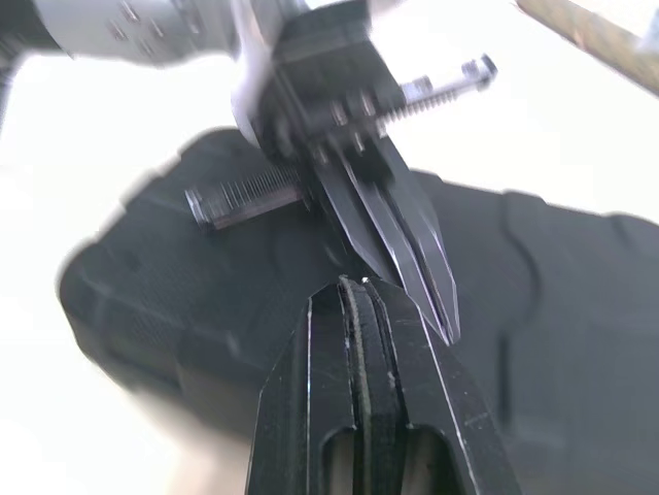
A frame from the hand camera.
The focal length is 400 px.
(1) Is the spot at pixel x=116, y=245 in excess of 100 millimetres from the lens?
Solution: Yes
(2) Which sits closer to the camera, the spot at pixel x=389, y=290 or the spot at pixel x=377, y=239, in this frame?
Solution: The spot at pixel x=389, y=290
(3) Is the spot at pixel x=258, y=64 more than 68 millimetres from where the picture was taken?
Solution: Yes
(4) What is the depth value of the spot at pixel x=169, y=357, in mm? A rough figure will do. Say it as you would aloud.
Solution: One hundred twenty-nine millimetres
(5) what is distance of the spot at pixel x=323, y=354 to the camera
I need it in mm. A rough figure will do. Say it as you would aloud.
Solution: Sixty-five millimetres
